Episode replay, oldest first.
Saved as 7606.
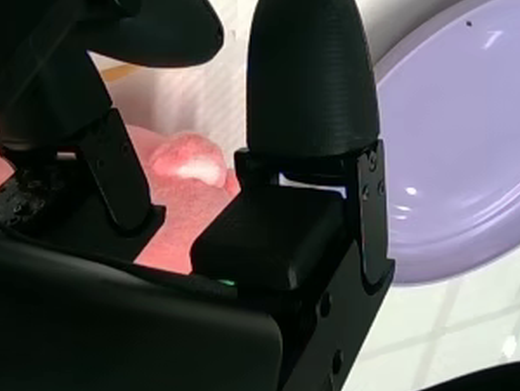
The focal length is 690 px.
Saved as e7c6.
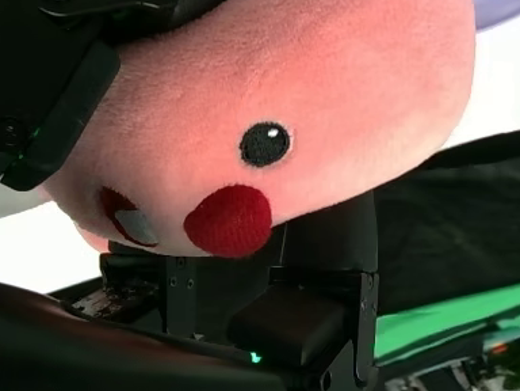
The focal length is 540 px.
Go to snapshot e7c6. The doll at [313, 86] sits 8.8 cm from the camera.
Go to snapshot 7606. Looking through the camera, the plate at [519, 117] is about 36.9 cm away.
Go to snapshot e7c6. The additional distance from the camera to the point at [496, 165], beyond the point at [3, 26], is 77.5 cm.
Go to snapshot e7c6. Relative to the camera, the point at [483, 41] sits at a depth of 34.7 cm.
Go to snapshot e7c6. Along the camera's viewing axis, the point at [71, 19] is 7.3 cm out.
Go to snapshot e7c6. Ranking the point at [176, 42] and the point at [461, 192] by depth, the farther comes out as the point at [461, 192].
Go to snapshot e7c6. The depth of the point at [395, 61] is 9.3 cm.
